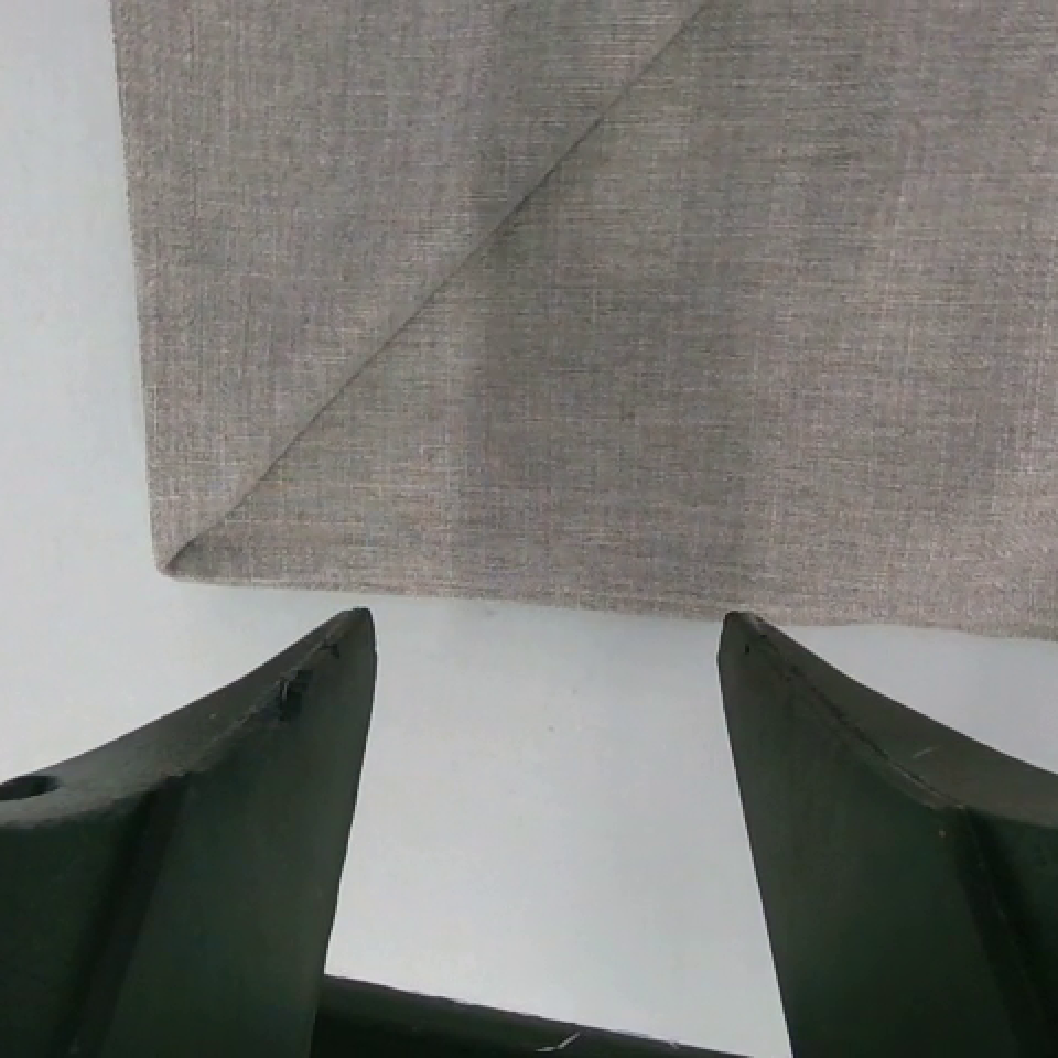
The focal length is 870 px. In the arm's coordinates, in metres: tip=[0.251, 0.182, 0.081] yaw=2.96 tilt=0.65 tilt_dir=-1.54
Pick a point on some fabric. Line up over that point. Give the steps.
Fabric: at (834, 309)
Going straight down, the gripper lands at: (591, 523)
Error right in the image: about 0.056 m
Error up in the image: about 0.052 m
Image right, in the arm's axes = (cos(yaw), sin(yaw)) = (cos(2.96), sin(2.96)) = (-0.984, 0.181)
Image up, in the arm's axes = (-sin(yaw), cos(yaw)) = (-0.181, -0.984)
Move = error right * image right + error up * image up = 0.056 * (-0.984, 0.181) + 0.052 * (-0.181, -0.984) = (-0.065, -0.041) m
New position = tip + move = (0.251, 0.182) + (-0.065, -0.041) = (0.186, 0.141) m
Length of the move = sqrt((-0.065)^2 + (-0.041)^2) = 0.077 m
Lined up to begin with (within 0.02 m)? 0.077 >= 0.02, so no
